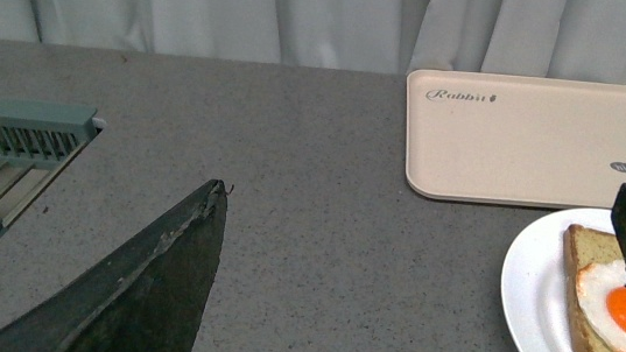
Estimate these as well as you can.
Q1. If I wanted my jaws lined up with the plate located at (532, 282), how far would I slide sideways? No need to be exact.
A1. Right 124mm.

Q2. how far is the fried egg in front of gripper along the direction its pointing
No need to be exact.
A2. About 163mm.

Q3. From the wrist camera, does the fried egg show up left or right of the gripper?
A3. Right.

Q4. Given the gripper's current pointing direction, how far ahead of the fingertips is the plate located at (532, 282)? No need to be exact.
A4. About 184mm.

